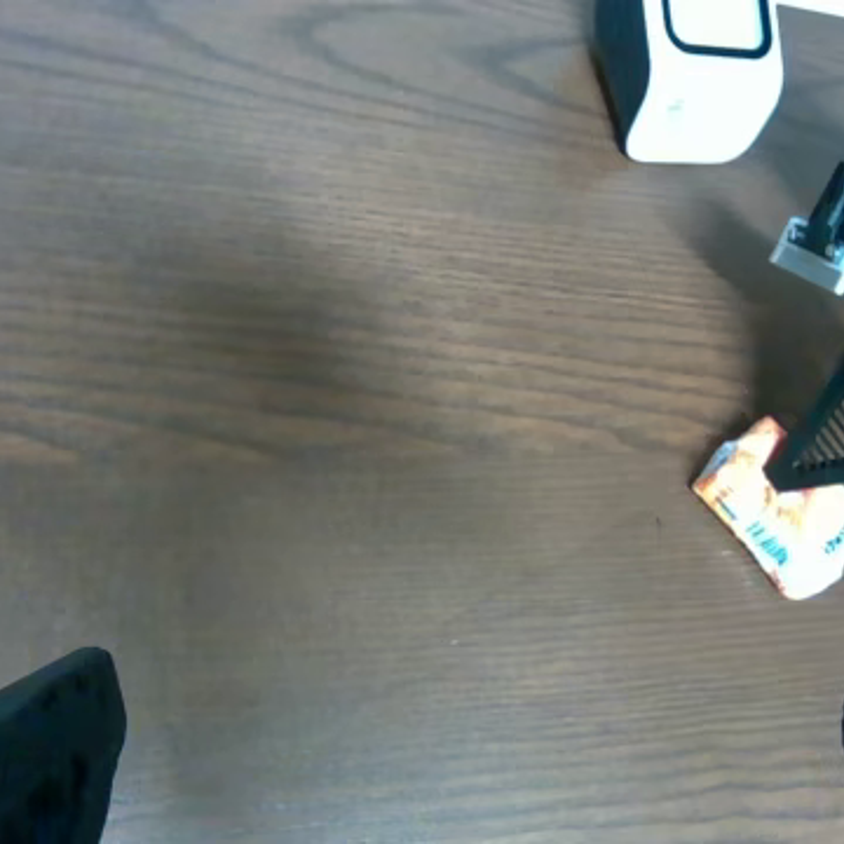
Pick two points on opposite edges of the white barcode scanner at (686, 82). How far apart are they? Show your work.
True size ≈ 10.2 cm
Endpoints: (603, 82), (781, 82)
Size in the image = 781 − 603 = 178 px
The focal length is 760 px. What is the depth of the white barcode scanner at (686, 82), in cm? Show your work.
Distance = focal length × true size ÷ size in the image = 760 × 10.2 ÷ 178 = 43.6 cm
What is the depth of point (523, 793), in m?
0.306
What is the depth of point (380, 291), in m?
0.373
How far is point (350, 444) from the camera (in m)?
0.339
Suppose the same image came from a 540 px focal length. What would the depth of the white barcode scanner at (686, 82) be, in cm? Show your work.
Distance = focal length × true size ÷ size in the image = 540 × 10.2 ÷ 178 = 30.9 cm
